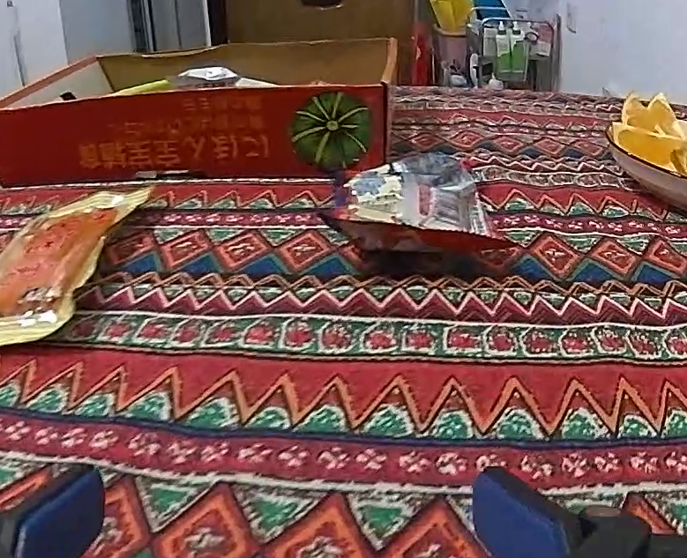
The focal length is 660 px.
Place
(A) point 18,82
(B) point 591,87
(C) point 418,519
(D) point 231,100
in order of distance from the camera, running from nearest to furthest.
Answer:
(C) point 418,519, (D) point 231,100, (B) point 591,87, (A) point 18,82

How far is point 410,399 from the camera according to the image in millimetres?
253

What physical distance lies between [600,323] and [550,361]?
45 millimetres

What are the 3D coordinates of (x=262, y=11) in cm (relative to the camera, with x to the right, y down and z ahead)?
(-15.5, -53.8, 123.2)

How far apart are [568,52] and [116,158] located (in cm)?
169.5

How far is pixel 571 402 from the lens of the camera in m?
0.246

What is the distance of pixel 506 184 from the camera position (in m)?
0.442

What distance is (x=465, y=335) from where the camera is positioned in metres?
0.290

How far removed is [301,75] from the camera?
2.105 ft

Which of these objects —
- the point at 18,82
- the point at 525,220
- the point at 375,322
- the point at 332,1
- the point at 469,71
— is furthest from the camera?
the point at 18,82

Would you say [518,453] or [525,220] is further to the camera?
[525,220]

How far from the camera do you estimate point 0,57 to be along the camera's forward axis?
8.631 ft

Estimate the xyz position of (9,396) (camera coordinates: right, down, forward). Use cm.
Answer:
(-14.5, 5.0, 25.6)

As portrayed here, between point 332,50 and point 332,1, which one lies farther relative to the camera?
point 332,1

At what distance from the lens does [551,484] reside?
20.9 cm

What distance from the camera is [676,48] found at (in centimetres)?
105.6

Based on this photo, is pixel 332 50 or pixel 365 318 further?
pixel 332 50

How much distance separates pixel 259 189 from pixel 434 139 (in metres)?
0.172

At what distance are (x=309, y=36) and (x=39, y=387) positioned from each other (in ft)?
3.653

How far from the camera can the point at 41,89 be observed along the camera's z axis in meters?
0.544

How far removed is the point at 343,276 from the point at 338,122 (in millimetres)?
149

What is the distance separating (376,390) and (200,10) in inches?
188.51

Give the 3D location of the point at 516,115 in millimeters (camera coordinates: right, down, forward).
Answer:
(171, -161, 617)
